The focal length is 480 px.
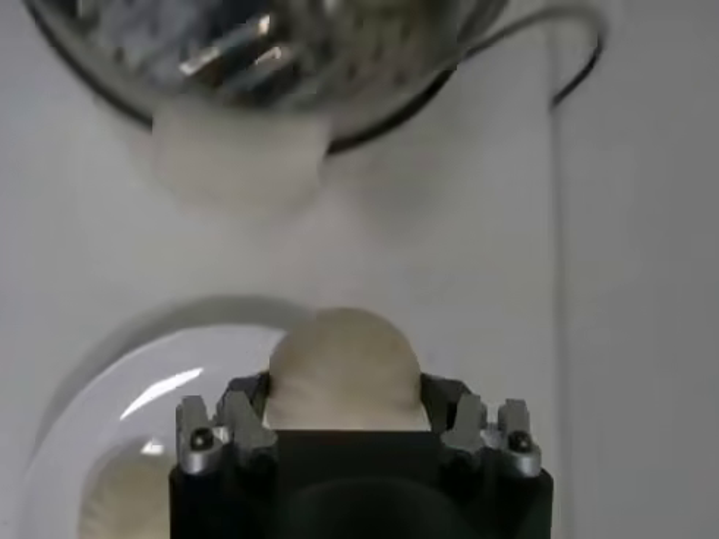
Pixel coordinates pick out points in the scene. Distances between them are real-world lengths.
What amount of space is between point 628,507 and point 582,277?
0.728ft

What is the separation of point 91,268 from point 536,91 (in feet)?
1.667

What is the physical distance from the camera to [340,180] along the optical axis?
48.9 cm

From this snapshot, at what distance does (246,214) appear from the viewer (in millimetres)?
457

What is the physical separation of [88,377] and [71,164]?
19.4cm

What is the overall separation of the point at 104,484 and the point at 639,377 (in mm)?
493

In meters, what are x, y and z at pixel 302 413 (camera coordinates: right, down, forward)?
(-0.026, 0.065, 0.213)

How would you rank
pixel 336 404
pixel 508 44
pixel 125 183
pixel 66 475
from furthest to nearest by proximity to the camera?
pixel 508 44
pixel 125 183
pixel 66 475
pixel 336 404

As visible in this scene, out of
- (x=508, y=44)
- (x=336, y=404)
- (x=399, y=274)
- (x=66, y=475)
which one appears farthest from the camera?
(x=508, y=44)

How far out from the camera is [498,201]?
1.755 ft

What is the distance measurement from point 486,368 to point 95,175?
42.8cm

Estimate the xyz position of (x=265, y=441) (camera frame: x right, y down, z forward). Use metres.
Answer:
(-0.030, 0.055, 0.151)

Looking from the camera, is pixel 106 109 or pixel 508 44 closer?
pixel 106 109

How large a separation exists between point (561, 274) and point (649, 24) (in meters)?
0.317

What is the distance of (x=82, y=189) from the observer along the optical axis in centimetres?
42.1

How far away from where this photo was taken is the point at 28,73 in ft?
1.383

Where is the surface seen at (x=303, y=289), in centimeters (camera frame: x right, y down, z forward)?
(-5.5, 1.9, 46.4)

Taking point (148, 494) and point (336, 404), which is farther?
point (148, 494)

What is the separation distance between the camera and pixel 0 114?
411mm

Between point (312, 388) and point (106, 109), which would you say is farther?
point (106, 109)

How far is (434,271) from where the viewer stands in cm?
50.4

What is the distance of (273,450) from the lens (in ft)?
0.490

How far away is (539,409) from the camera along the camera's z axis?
51.1cm
